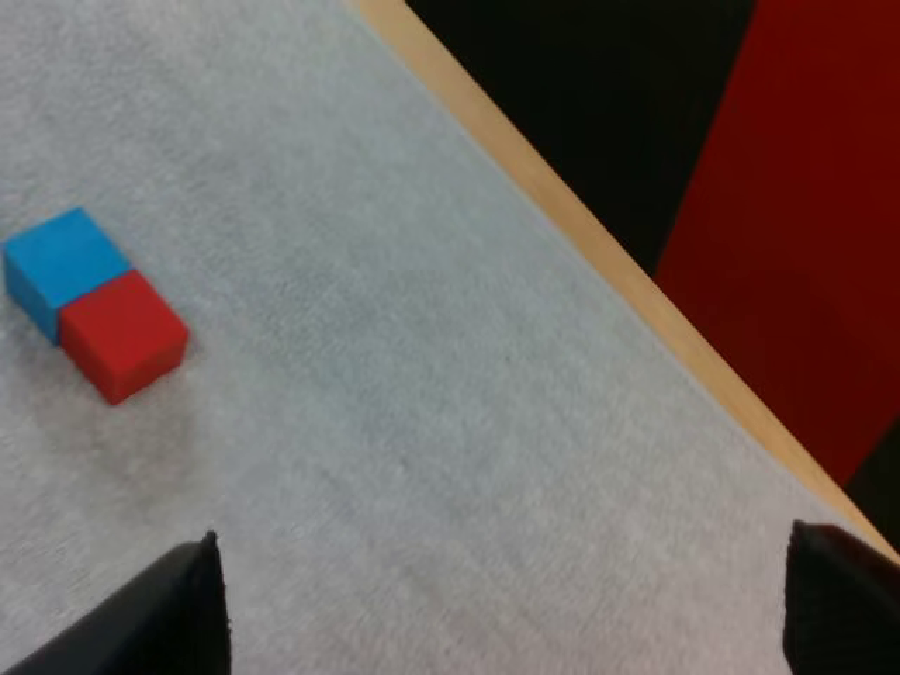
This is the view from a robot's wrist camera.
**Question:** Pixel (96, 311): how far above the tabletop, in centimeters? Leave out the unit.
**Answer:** 3.9

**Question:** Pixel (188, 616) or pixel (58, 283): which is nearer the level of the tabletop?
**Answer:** pixel (58, 283)

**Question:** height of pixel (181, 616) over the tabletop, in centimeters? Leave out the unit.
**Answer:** 30.6

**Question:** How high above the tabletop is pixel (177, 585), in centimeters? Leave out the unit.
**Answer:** 30.6

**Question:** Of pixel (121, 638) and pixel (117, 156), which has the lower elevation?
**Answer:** pixel (117, 156)

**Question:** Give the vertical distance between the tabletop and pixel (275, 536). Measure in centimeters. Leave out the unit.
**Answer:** 0.0

